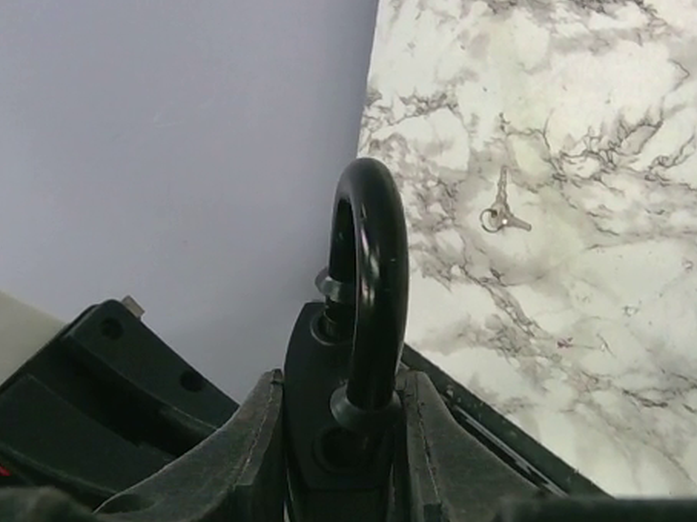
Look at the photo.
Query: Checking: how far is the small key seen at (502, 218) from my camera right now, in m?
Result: 0.463 metres or so.
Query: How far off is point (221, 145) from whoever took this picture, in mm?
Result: 689 millimetres from the camera.
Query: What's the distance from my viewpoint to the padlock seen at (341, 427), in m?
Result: Maybe 0.119 metres.
